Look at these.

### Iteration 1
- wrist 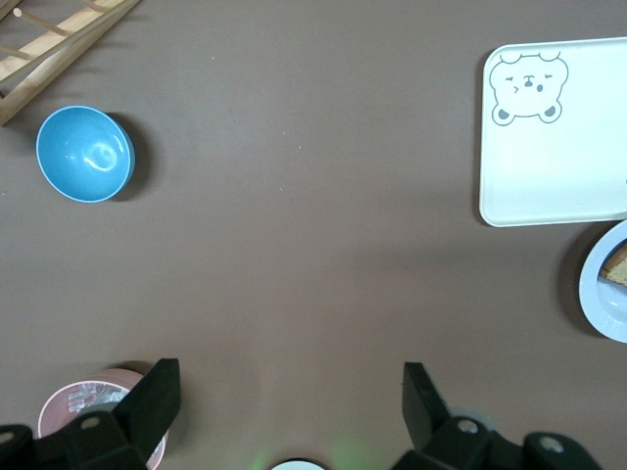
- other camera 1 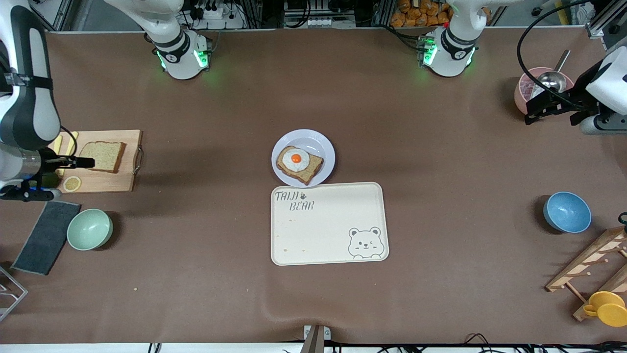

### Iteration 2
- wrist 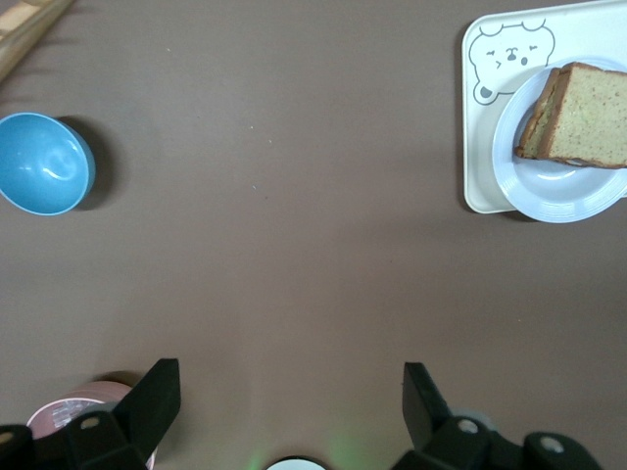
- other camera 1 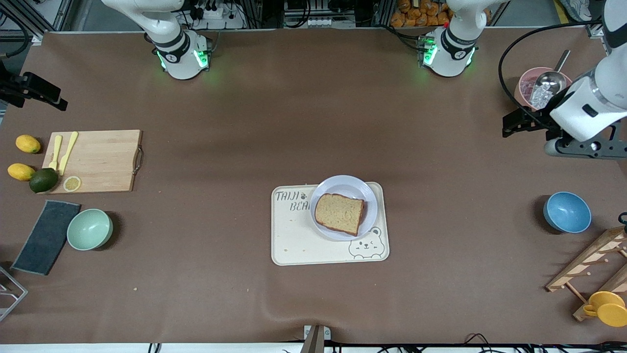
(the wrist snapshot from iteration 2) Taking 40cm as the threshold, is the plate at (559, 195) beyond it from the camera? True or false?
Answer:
true
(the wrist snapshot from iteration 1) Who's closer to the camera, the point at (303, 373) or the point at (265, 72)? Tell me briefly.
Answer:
The point at (265, 72) is closest.
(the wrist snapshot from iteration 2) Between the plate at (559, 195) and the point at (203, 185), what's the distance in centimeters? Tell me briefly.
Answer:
Somewhere around 52.4cm.
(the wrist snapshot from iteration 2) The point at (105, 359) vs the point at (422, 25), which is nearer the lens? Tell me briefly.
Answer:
The closer one is the point at (422, 25).
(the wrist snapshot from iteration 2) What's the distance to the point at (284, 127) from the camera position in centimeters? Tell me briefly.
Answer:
Around 54.1cm.
